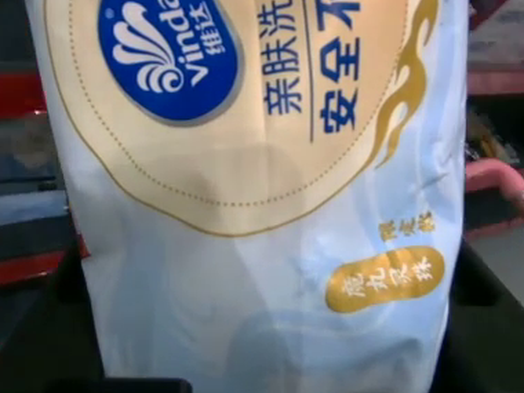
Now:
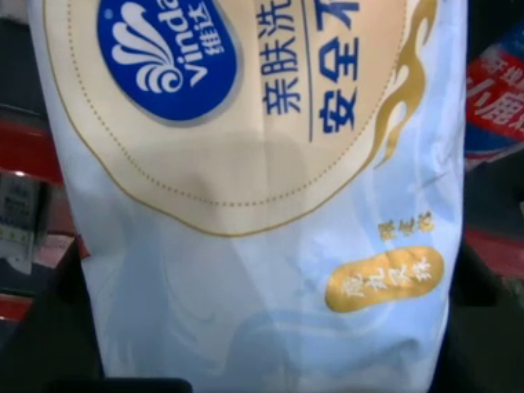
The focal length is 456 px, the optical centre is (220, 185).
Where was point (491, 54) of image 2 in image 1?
out of view
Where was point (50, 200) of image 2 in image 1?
out of view
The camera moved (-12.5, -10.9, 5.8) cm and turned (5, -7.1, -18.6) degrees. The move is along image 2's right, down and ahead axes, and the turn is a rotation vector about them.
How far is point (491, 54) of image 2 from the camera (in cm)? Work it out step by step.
Same point in image 1: out of view, so can't triangulate
Estimated depth ≈ 34.9 cm
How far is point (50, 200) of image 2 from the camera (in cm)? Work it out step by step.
Same point in image 1: out of view, so can't triangulate
Estimated depth ≈ 69.6 cm
